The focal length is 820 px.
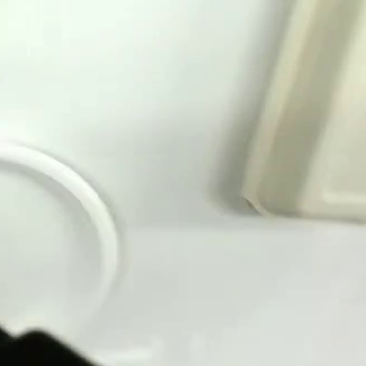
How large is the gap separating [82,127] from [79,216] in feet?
0.24

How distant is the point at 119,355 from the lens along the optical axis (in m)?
0.72

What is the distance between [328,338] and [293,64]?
30.0cm

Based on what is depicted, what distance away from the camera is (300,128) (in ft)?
1.82

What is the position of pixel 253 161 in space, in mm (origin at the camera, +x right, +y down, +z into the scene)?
(47, -15, 586)

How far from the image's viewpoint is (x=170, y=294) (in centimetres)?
68.9

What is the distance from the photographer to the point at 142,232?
64.7cm

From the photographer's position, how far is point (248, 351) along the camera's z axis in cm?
74.6

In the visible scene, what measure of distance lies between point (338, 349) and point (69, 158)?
32.2 cm

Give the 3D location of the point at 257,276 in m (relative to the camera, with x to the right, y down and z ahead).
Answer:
(0.058, 0.076, 0.698)

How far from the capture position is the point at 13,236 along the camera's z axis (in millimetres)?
622

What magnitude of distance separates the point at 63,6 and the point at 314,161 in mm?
193

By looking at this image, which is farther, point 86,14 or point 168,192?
point 168,192

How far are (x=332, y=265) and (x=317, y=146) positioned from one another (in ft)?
0.61

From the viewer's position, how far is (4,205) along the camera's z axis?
60.5 centimetres

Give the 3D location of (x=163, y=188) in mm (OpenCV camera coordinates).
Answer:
(-16, 4, 628)

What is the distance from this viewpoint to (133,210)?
0.63m

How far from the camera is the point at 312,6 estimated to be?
540mm

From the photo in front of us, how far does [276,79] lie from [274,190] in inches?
3.01
